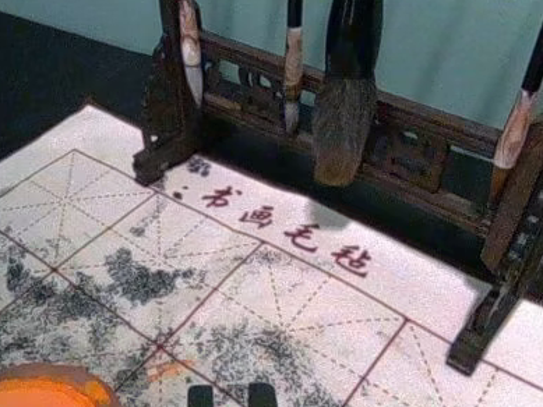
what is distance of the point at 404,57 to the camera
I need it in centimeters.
42.0 cm
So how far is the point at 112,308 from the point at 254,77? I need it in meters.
0.168 m
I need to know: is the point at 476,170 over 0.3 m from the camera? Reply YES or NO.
YES
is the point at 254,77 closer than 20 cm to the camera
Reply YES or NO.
NO
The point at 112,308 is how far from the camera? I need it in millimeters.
322 mm
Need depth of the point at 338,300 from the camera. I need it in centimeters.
32.4 cm
